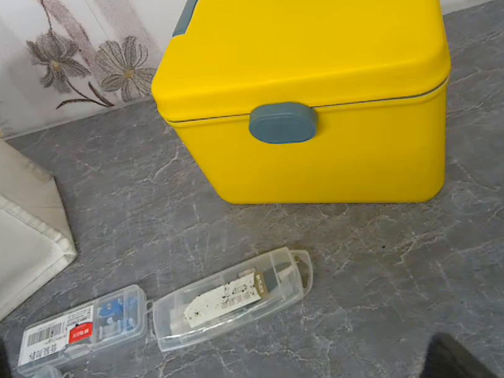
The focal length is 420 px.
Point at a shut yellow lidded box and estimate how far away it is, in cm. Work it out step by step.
Position in the image: (304, 76)
Edges: (160, 114), (450, 58)
Span in the image = √((450 − 160)² + (114 − 58)²) = 295 px
True span ≈ 20.1 cm
Depth = focal length × true span ÷ span in the image = 420 × 20.1 ÷ 295 = 28.6 cm
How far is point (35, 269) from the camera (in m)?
0.44
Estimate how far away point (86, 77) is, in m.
0.61
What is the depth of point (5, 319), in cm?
44.5
